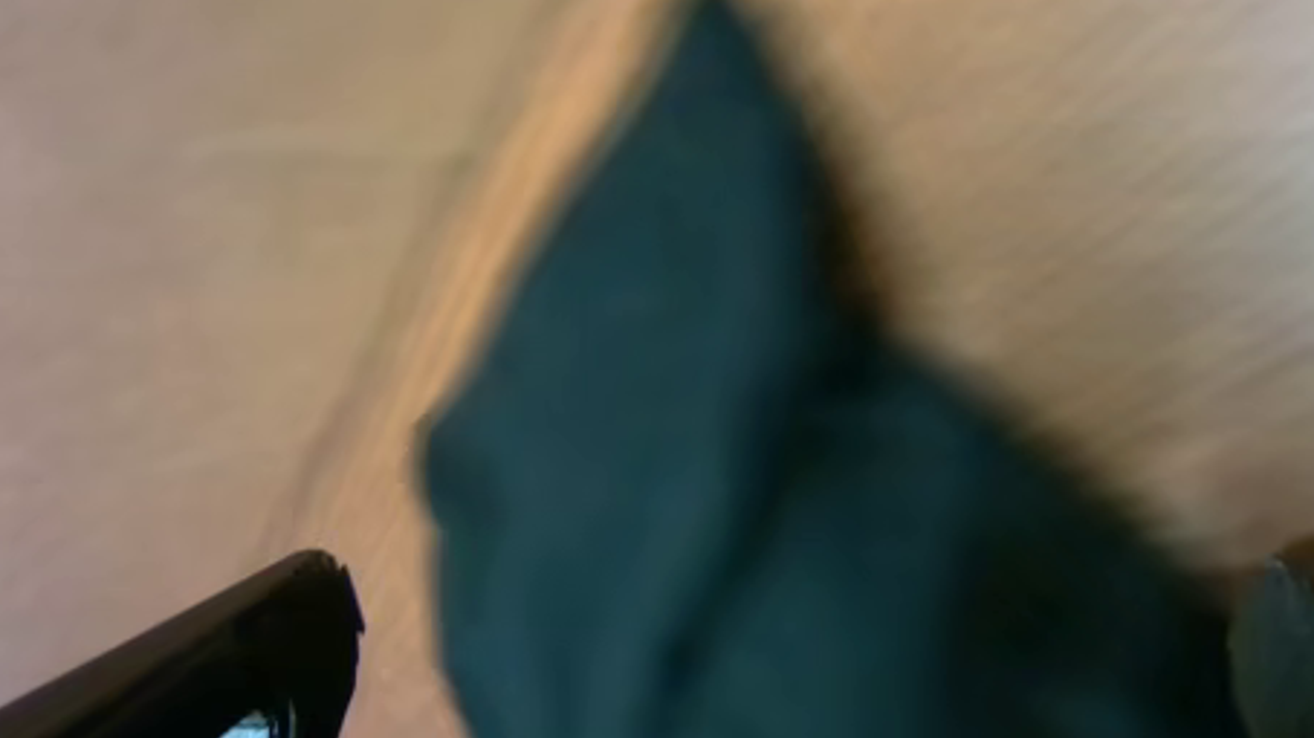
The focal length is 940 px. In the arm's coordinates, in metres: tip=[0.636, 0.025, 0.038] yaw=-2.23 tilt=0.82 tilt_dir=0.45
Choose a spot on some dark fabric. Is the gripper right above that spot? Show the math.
Dark fabric: at (785, 586)
Spot straight below the gripper: (995, 509)
Offset right in the picture ≈ -0.030 m
Offset up in the picture ≈ -0.018 m
Picture right, in the arm's axes = (cos(yaw), sin(yaw)) = (cos(-2.23), sin(-2.23)) = (-0.612, -0.790)
Picture up, in the arm's axes = (-sin(yaw), cos(yaw)) = (0.790, -0.612)
Move = offset right × picture right + offset up × picture up = -0.030 × (-0.612, -0.790) + (-0.018) × (0.790, -0.612) = (0.004, 0.035) m
Target = tip + move = (0.636, 0.025) + (0.004, 0.035) = (0.640, 0.060) m
Length of the move = √(0.004² + 0.035²) = 0.035 m
Lined up (within 0.02 m)? 0.035 ≥ 0.02, so no
